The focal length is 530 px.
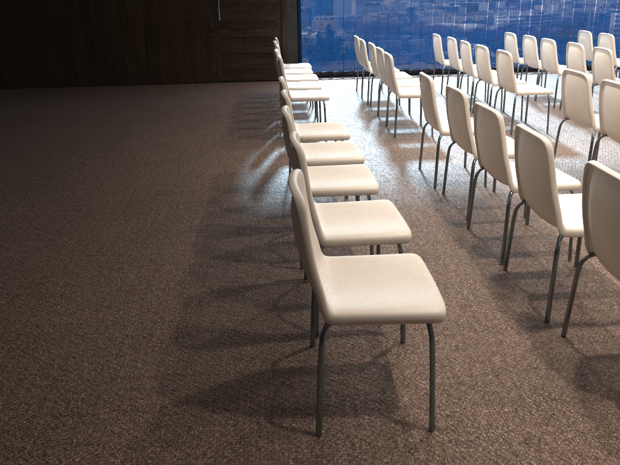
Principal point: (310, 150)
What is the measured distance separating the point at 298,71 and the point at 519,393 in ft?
19.7

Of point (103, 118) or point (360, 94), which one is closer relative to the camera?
point (103, 118)

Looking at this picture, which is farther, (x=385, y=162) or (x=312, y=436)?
(x=385, y=162)

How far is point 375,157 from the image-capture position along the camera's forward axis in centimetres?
511

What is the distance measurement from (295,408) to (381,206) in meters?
1.08

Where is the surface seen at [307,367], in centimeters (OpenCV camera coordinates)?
(-1, 93, 226)

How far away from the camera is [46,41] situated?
9156 millimetres

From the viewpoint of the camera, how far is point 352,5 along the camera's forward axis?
9579 millimetres

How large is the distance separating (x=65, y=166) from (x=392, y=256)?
12.7 ft

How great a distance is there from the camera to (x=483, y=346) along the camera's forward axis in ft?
7.82

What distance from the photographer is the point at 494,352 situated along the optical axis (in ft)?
7.68

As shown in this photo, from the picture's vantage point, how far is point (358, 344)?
241cm

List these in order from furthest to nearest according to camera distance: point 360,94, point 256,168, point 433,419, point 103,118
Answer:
1. point 360,94
2. point 103,118
3. point 256,168
4. point 433,419

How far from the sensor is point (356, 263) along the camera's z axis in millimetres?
2173

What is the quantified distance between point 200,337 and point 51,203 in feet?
7.47

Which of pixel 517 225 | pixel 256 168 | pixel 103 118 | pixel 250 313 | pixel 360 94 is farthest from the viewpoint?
pixel 360 94

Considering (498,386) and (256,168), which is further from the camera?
(256,168)

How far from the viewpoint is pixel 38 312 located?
2700 millimetres

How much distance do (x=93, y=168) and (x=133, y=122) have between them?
1885 mm

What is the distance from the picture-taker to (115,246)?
3399mm

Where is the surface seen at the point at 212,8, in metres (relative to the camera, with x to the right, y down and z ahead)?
(-1.69, -2.47, 9.22)

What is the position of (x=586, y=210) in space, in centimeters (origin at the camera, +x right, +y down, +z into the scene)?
(114, 25, 220)

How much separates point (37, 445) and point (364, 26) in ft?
28.6
